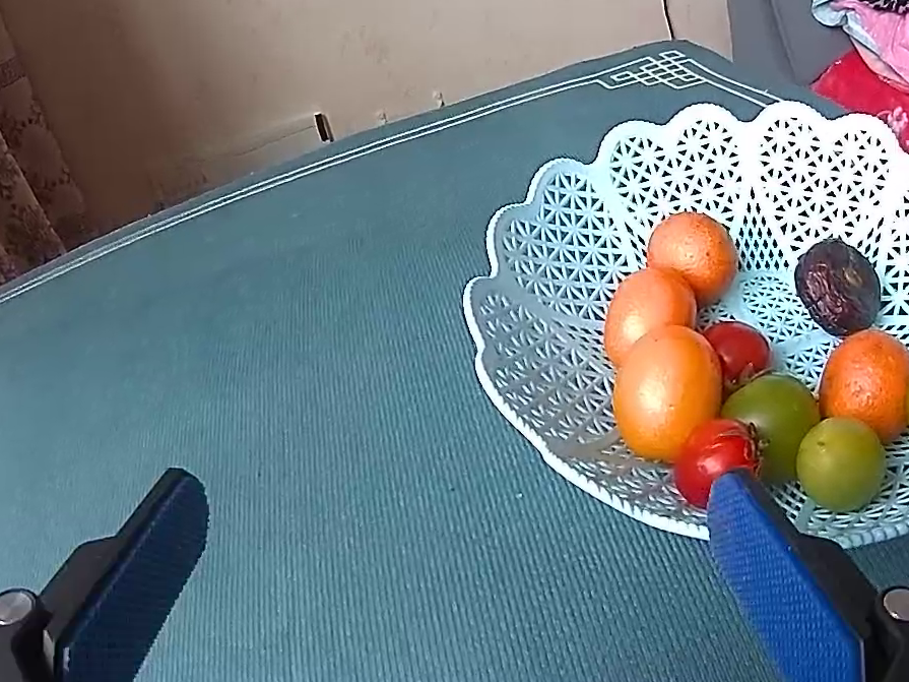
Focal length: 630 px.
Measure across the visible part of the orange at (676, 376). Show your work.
Actual size ≈ 4.1 cm
Edges: (622, 438), (707, 343)
Size in the image = √((707 − 622)² + (438 − 343)²) = 127 px
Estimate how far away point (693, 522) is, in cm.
13.2
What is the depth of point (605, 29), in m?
1.451
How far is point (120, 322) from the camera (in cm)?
36.6
